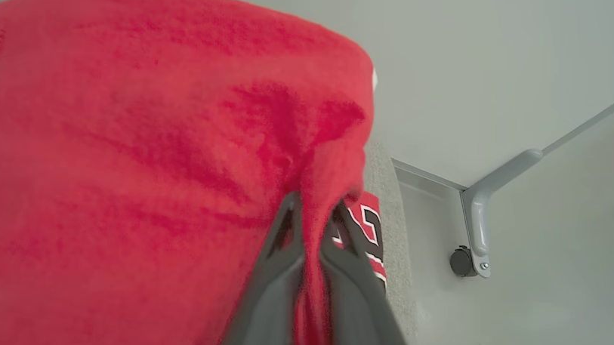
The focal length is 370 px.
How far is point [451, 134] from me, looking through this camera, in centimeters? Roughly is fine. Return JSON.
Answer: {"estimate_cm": 71}
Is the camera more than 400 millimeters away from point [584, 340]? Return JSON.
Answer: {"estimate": true}
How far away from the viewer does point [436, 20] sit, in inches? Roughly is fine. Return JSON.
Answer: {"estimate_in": 21}
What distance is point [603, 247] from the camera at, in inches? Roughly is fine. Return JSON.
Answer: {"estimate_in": 45}
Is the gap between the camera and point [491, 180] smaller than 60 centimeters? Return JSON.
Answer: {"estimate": false}
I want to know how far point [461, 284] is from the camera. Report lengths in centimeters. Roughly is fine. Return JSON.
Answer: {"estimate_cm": 84}
